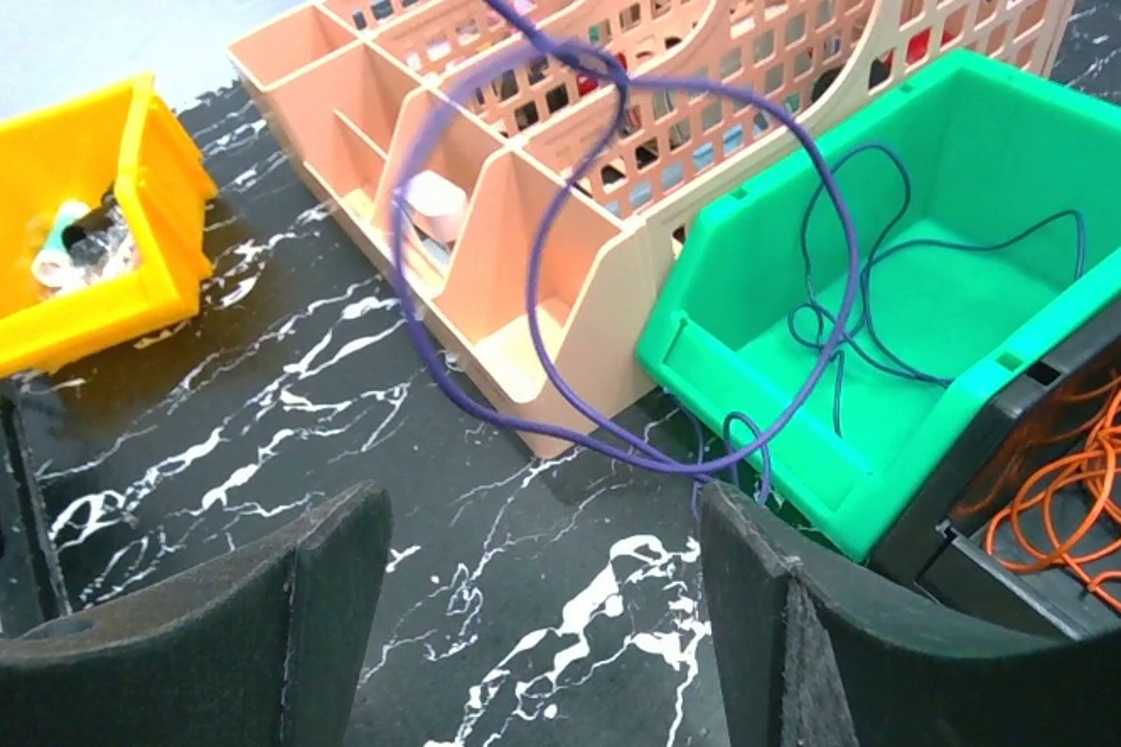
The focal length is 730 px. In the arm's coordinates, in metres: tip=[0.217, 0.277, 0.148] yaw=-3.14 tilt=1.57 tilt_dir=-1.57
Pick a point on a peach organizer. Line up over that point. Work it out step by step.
Peach organizer: pixel (351, 66)
Going straight down, the gripper lands at: (632, 705)
Error right in the image ≈ -0.124 m
Error up in the image ≈ 0.324 m
Image right, in the arm's axes = (cos(yaw), sin(yaw)) = (cos(-3.14), sin(-3.14)) = (-1.000, -0.002)
Image up, in the arm's axes = (-sin(yaw), cos(yaw)) = (0.002, -1.000)
Move = error right · image right + error up · image up = -0.124 · (-1.000, -0.002) + 0.324 · (0.002, -1.000) = (0.125, -0.324) m
New position = tip + move = (0.217, 0.277) + (0.125, -0.324) = (0.342, -0.047) m
Length of the move = √(0.125² + (-0.324)²) = 0.347 m
Lined up already (within 0.02 m)? 0.347 ≥ 0.02, so no
